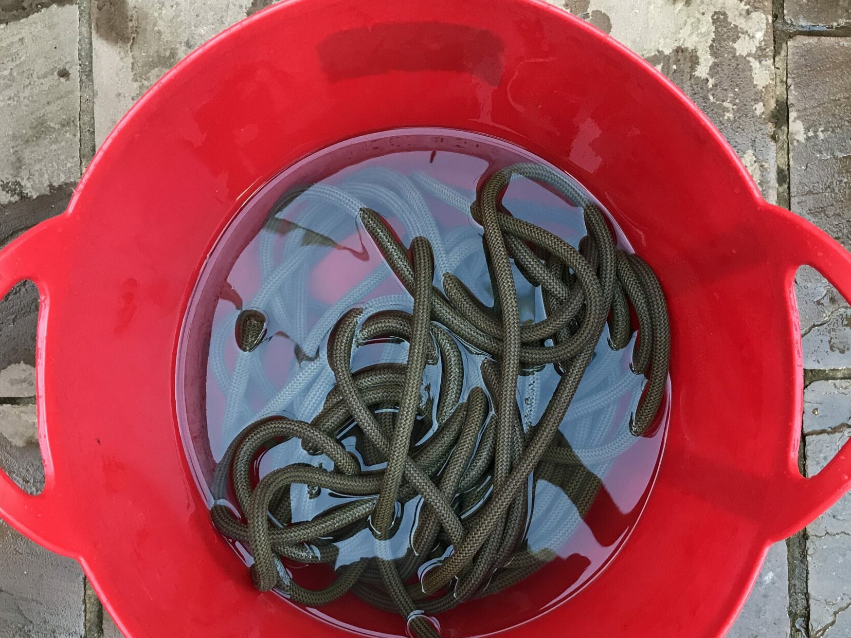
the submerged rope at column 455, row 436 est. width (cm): 27.1
